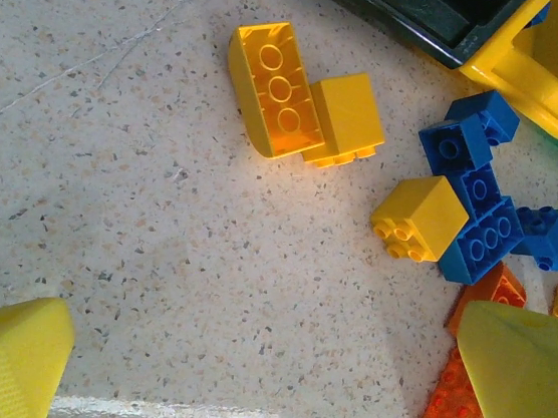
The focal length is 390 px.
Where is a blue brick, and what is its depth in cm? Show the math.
Location: (501, 121)
Edges: (461, 99), (516, 131)
Apparent span = sqrt((516 - 461)**2 + (131 - 99)**2) = 64 px
True span ~ 4.0 cm
Depth = focal length * true span / apparent span = 390 * 4.0 / 64 = 24.4 cm
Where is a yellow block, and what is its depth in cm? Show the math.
Location: (421, 218)
Edges: (389, 254), (450, 186)
Apparent span = sqrt((450 - 389)**2 + (254 - 186)**2) = 91 px
True span ~ 5.3 cm
Depth = focal length * true span / apparent span = 390 * 5.3 / 91 = 22.7 cm
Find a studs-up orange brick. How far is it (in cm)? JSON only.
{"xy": [498, 287], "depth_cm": 24.7}
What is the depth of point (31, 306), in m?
0.08
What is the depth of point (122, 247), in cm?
17.2
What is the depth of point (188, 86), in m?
0.19
